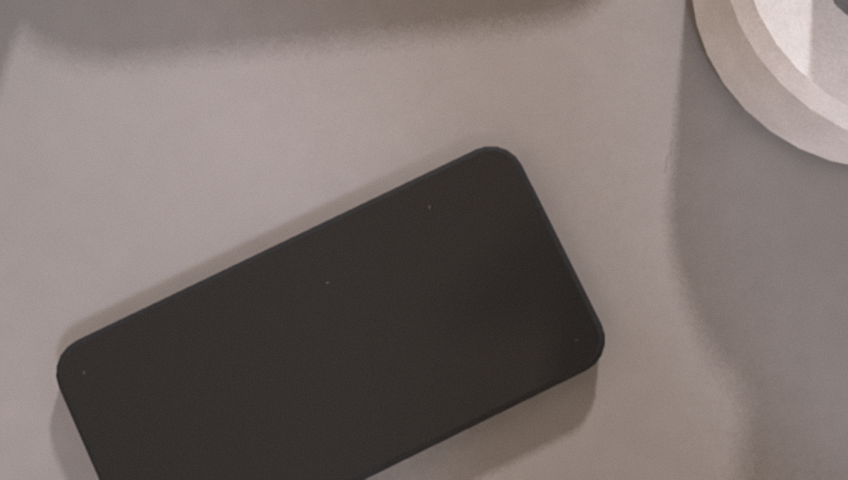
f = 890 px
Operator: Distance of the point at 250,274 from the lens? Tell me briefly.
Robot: I'd estimate 25.3 cm.
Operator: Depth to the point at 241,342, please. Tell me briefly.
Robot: It's roughly 25.1 cm from the lens.
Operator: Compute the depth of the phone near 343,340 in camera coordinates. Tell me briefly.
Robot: Roughly 25.1 cm from the viewpoint.
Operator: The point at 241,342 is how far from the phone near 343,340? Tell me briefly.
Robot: It comes to 2.9 cm.
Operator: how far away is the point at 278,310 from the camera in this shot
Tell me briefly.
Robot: Close to 25.2 cm.
